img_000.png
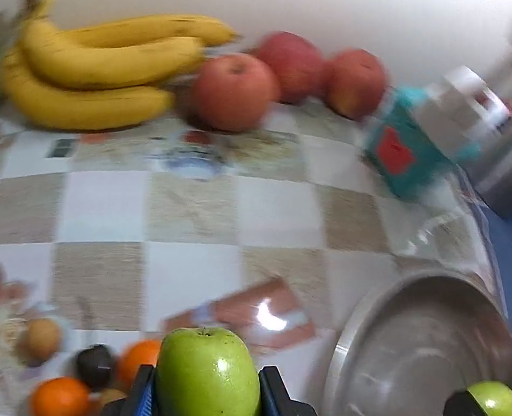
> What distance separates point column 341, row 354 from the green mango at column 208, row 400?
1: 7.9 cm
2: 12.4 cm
2: 12.4 cm
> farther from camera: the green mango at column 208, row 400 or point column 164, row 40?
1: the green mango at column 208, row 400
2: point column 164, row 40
2: point column 164, row 40
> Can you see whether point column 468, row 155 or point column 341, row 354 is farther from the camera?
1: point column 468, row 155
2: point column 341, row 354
1: point column 468, row 155
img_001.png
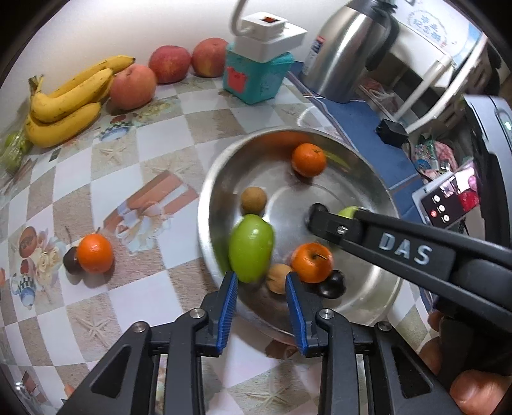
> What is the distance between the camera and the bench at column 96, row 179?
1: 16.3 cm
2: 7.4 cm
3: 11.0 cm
1: 16.3 cm
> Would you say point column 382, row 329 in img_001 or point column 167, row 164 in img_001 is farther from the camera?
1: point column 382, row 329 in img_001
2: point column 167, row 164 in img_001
2: point column 167, row 164 in img_001
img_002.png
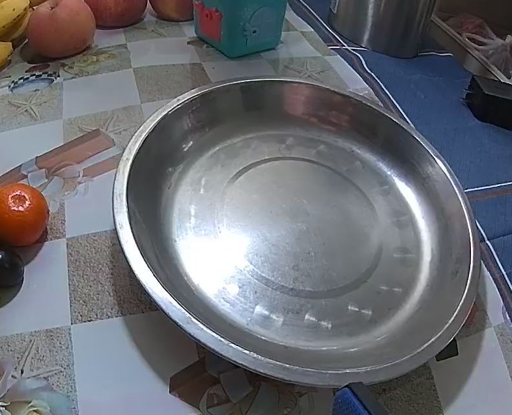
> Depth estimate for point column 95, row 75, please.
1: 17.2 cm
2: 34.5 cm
2: 34.5 cm
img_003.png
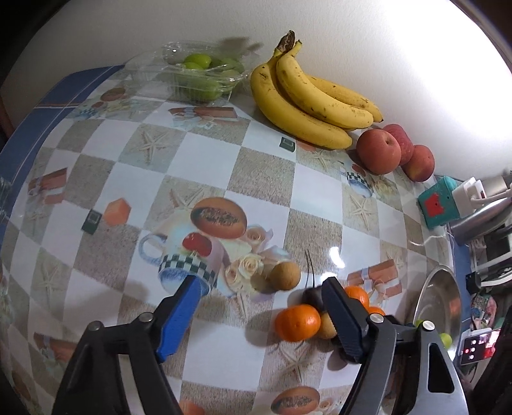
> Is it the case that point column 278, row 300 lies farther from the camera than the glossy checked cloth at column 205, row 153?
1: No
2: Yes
1: No
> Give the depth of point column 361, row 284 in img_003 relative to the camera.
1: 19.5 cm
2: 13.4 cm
1: 19.5 cm
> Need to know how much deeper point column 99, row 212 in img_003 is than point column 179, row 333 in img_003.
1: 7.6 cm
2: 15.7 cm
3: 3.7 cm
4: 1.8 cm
1: 7.6 cm
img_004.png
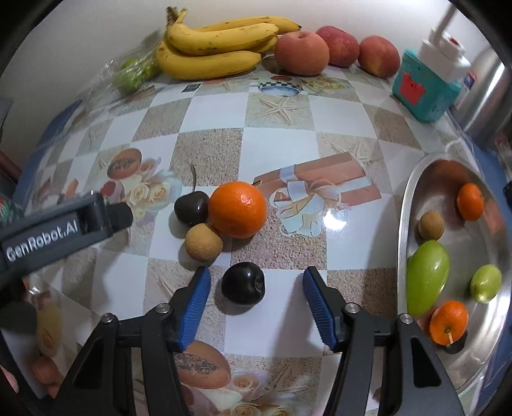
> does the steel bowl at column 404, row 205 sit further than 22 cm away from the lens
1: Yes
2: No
2: No
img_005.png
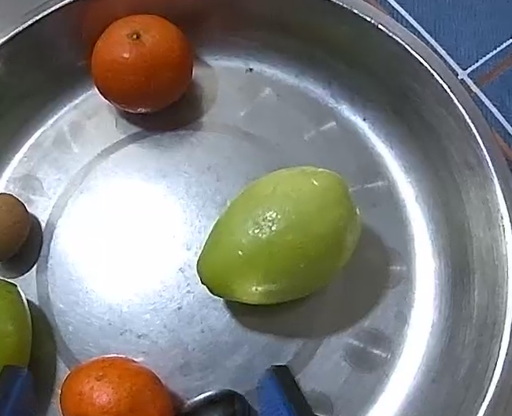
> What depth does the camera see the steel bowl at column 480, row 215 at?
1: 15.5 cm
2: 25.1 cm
1: 15.5 cm
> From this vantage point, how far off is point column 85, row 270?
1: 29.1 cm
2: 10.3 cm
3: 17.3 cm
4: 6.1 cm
3: 17.3 cm
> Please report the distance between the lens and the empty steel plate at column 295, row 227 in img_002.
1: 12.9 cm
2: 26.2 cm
2: 26.2 cm
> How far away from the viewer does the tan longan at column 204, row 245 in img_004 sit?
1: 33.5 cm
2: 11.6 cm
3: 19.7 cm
2: 11.6 cm
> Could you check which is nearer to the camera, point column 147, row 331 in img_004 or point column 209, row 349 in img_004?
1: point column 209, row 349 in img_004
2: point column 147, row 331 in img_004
2: point column 147, row 331 in img_004
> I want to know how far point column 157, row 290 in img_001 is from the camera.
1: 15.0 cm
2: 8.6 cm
1: 15.0 cm
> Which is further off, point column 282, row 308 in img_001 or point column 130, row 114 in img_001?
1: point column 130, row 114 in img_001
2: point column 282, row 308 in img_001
1: point column 130, row 114 in img_001
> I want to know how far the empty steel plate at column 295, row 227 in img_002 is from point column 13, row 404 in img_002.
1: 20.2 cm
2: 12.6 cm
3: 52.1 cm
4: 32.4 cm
1: 20.2 cm
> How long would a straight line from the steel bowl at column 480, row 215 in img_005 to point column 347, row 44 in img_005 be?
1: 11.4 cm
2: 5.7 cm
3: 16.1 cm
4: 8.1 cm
4: 8.1 cm
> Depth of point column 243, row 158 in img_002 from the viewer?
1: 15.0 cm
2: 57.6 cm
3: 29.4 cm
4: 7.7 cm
3: 29.4 cm
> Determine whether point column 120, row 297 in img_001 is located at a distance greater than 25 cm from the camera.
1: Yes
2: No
2: No
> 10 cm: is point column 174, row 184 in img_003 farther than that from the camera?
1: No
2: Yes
2: Yes
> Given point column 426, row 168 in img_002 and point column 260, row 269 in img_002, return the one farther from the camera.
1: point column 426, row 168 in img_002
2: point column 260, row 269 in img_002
1: point column 426, row 168 in img_002
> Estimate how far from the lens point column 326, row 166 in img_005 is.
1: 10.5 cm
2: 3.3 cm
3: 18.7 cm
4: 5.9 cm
3: 18.7 cm
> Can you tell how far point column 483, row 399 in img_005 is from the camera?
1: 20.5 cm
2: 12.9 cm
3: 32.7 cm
2: 12.9 cm
